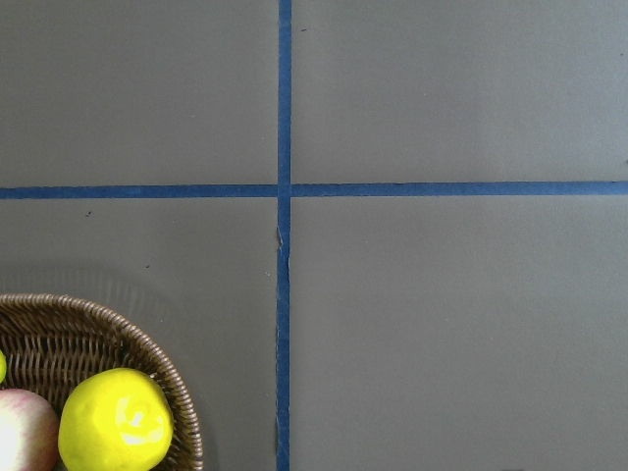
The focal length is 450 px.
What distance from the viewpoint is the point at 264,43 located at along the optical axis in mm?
357

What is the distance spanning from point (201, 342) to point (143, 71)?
0.222 m

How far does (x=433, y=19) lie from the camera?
347 mm

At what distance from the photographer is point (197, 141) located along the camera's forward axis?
0.361m

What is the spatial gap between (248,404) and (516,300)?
0.724ft

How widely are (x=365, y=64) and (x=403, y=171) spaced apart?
0.088 m

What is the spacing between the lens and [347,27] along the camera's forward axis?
35.2 centimetres

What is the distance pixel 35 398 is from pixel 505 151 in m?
0.394

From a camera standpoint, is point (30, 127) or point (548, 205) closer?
point (548, 205)

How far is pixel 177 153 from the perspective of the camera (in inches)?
14.24

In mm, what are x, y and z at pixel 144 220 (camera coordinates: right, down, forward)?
(-136, -11, 363)

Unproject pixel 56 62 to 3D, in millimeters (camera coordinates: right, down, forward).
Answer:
(-212, -141, 370)

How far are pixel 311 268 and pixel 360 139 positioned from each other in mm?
107

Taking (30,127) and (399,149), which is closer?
(399,149)

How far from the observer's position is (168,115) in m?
0.362

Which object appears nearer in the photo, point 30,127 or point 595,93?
point 595,93

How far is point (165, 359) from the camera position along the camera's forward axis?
0.315 meters

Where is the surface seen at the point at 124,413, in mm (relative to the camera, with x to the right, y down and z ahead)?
(-125, 117, 296)

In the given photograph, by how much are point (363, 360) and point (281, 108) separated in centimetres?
20.7

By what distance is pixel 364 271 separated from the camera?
1.149ft

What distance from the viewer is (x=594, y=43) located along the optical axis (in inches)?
13.30
